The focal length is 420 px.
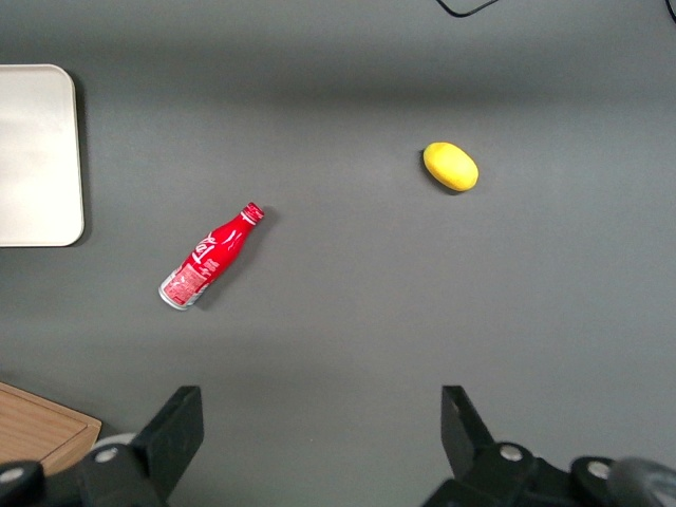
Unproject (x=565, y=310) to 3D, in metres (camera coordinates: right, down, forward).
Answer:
(0.320, 0.086, 0.610)

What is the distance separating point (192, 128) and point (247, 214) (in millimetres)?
149

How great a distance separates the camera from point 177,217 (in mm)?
588

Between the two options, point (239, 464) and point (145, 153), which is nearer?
point (145, 153)

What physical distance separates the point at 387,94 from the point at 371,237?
0.645ft

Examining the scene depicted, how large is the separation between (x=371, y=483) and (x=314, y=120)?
1.784 feet

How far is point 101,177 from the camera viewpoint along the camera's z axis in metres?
0.583

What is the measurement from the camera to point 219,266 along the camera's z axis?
0.557 m

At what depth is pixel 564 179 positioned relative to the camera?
1.926 feet

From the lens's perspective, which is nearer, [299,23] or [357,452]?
[299,23]

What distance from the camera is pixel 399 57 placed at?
0.568 m

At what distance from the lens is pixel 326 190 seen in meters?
0.586

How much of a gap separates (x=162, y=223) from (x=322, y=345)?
0.287 m

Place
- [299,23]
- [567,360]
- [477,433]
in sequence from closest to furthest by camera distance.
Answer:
[477,433] < [299,23] < [567,360]

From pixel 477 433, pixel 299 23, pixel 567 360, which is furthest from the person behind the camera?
pixel 567 360

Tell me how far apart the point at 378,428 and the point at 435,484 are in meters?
0.131

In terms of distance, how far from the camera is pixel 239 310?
23.76 inches

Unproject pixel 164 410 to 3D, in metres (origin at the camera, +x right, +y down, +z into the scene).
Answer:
(-0.053, 0.047, 0.125)

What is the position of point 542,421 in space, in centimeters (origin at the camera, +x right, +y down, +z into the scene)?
(29.9, 25.9, 63.7)

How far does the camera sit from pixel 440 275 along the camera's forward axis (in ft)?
1.970

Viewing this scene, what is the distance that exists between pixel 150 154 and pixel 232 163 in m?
0.113

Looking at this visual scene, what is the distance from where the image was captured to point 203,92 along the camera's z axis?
57.0cm
